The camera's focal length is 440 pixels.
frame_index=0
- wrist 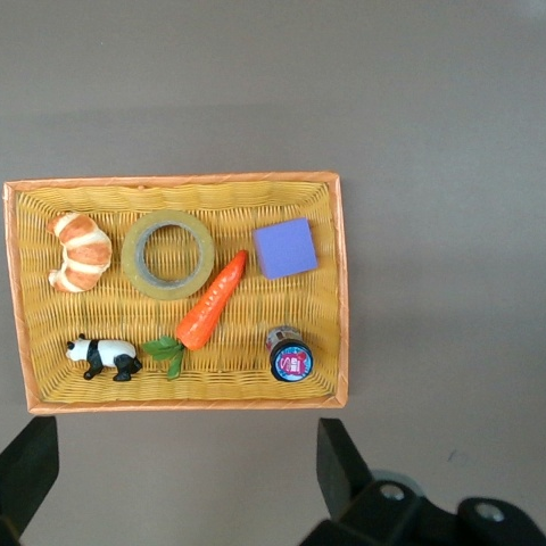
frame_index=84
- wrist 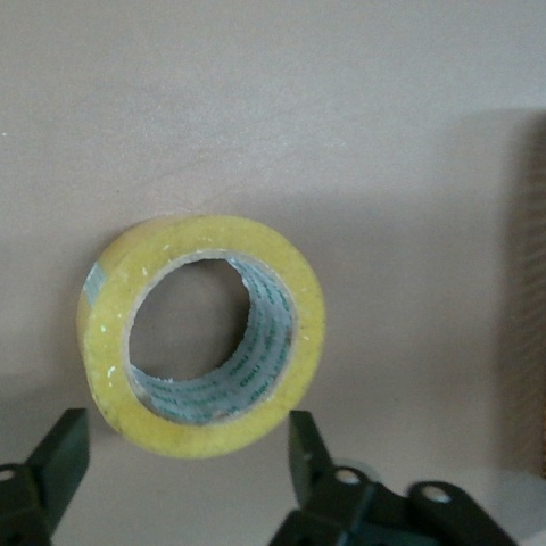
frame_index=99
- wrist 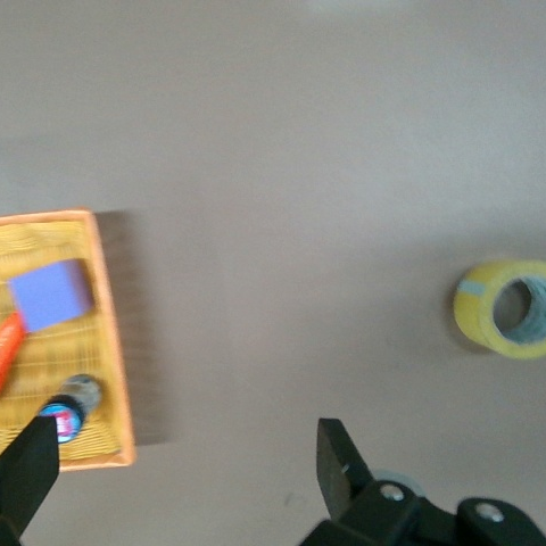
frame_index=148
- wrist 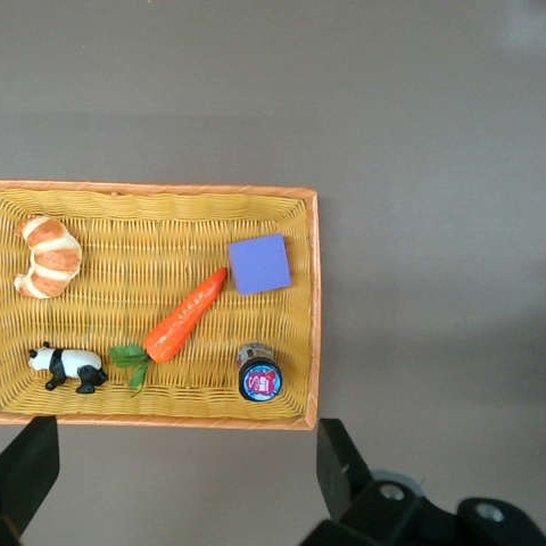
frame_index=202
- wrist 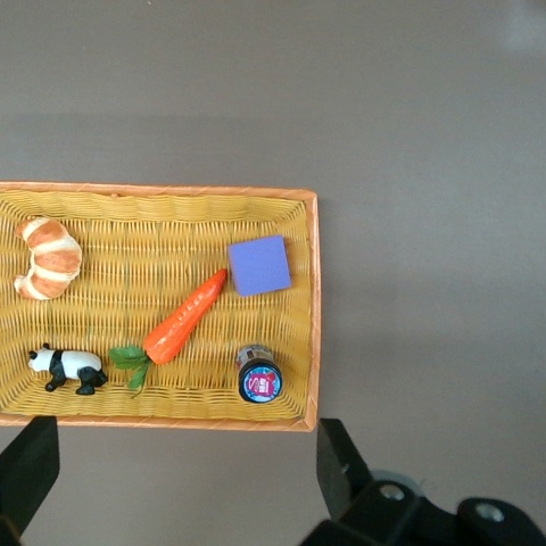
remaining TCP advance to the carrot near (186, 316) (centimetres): 37.2
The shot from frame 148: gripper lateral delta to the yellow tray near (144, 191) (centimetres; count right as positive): -6.9
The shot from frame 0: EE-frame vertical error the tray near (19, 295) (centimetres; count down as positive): -0.9
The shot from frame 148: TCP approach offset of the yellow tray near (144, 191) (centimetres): 34.5
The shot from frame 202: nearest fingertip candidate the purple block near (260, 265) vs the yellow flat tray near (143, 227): purple block
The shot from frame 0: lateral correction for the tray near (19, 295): left
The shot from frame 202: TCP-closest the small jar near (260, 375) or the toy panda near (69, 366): small jar
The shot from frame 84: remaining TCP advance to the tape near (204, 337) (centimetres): 7.5
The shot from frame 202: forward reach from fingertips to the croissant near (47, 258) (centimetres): 34.9
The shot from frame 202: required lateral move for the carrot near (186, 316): left
